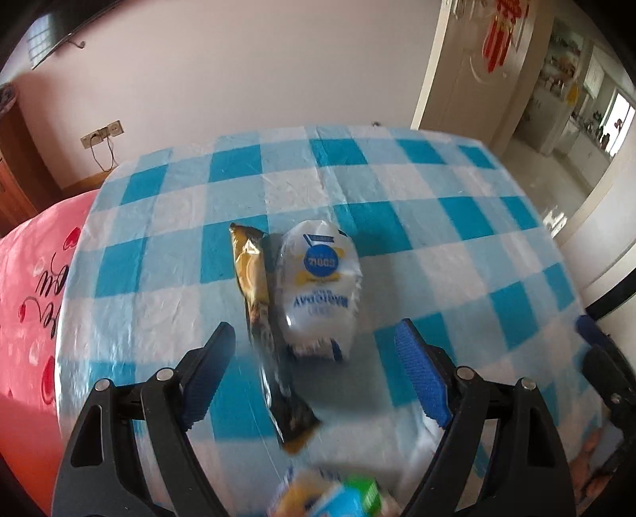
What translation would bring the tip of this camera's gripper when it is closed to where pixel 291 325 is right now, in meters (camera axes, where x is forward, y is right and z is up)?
(0.004, -0.013, -0.002)

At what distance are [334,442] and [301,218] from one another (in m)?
0.169

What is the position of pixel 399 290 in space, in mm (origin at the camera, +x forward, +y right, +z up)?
(172, 63, -22)

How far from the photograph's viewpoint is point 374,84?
1.017 meters

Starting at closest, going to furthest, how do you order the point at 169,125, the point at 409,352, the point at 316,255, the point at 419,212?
the point at 409,352
the point at 316,255
the point at 419,212
the point at 169,125

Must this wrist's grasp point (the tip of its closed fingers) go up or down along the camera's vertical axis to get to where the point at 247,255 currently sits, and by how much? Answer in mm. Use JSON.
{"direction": "up", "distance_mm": 38}

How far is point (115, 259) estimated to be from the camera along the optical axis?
0.171 m

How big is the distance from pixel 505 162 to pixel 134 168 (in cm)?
234.6

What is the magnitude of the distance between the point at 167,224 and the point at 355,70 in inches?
48.37

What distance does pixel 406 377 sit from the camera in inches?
5.47

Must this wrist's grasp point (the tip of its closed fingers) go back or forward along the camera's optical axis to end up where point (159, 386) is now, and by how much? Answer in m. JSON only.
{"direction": "back", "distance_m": 0.069}

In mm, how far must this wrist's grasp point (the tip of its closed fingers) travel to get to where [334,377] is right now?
41

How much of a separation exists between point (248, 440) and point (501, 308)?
22.2 centimetres

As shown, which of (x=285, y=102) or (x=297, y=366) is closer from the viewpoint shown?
(x=297, y=366)

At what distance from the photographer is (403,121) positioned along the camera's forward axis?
4.048 ft

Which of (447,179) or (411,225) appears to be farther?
(447,179)

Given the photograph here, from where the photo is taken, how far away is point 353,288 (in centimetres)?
15.3

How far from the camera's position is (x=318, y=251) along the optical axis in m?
0.162

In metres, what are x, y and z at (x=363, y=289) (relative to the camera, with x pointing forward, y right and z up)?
(0.171, 0.035, -0.021)

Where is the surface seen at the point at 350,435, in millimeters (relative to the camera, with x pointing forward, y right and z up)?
(120, 22, -107)

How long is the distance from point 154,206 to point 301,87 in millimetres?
1143

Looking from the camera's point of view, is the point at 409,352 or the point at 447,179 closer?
the point at 409,352

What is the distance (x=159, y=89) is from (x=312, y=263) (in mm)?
1322

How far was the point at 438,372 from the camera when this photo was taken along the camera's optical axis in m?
0.073

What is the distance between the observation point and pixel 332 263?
0.525 feet

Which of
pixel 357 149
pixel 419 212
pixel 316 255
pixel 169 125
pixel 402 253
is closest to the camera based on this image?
pixel 316 255

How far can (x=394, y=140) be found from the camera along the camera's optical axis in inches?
10.99
